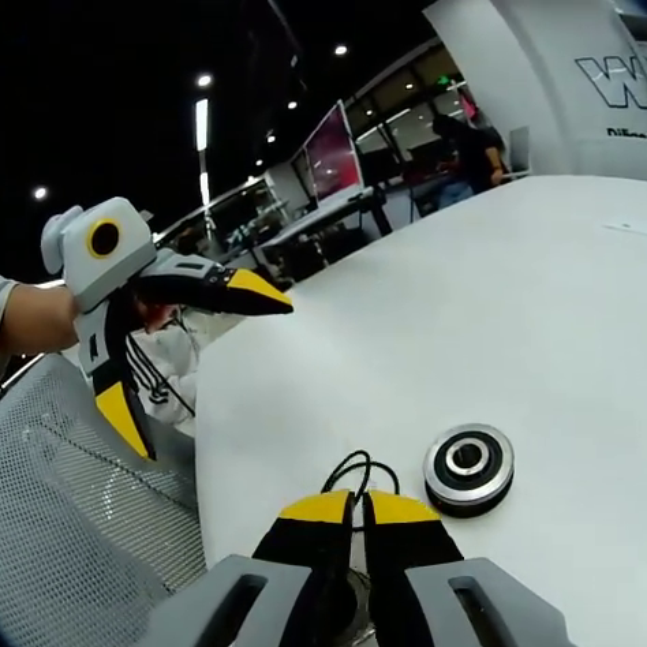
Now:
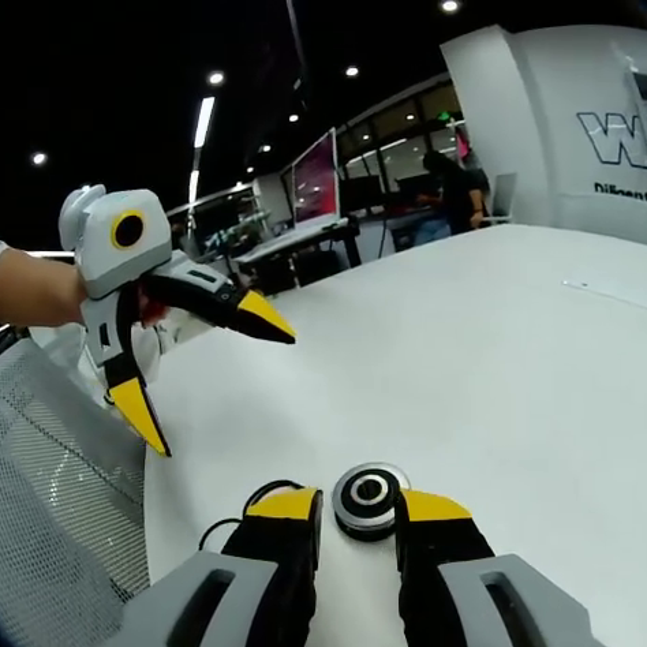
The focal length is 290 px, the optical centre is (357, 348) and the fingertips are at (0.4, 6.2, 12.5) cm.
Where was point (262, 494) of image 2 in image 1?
[336, 479]
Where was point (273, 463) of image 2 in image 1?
[338, 444]
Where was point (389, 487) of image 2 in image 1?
[490, 451]
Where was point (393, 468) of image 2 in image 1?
[491, 430]
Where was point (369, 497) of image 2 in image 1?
[468, 465]
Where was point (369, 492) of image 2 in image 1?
[466, 459]
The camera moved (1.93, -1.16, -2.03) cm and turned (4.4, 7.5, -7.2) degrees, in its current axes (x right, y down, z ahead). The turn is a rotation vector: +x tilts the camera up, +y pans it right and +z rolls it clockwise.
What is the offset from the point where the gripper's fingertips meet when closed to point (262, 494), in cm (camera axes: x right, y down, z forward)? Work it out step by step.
Match in image 1: (336, 479)
Lens distortion: too large to triangulate
Estimated depth ~ 16.7 cm
Right of the camera ~ -6.3 cm
Down from the camera ~ 9.7 cm
From the fingertips = (right, down, depth) - fingertips = (-6.3, 9.7, 16.7) - (0.4, 6.2, 12.5) = (-6.7, 3.5, 4.2) cm
Would the fingertips close on that exact spot? no
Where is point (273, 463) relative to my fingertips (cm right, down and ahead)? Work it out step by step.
Match in image 1: (338, 444)
Lens distortion: too large to triangulate
Estimated depth ~ 19.2 cm
Right of the camera ~ -6.1 cm
Down from the camera ~ 8.3 cm
From the fingertips = (right, down, depth) - fingertips = (-6.1, 8.3, 19.2) - (0.4, 6.2, 12.5) = (-6.5, 2.1, 6.7) cm
Would the fingertips close on that exact spot? no
